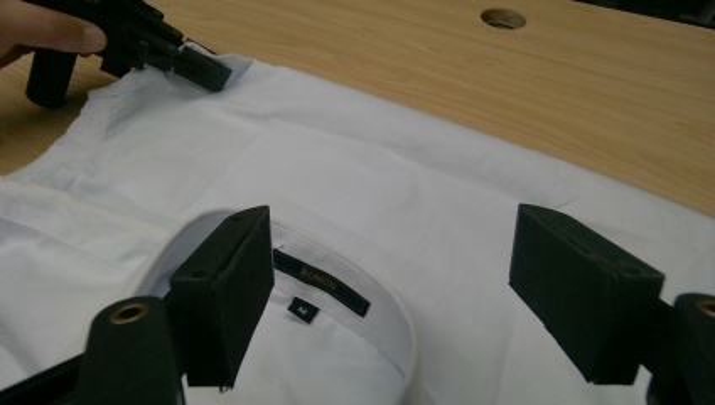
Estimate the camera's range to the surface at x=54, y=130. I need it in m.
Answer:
The camera is 0.286 meters from the surface at x=54, y=130.
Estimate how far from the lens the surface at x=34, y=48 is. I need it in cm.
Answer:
Approximately 26.7 centimeters.
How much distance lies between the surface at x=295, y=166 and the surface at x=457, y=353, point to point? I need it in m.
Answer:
Somewhere around 0.155 meters.
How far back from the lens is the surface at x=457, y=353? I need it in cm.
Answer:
It's 18.3 centimeters away.
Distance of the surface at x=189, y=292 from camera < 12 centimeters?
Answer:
yes
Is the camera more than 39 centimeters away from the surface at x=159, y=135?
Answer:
no
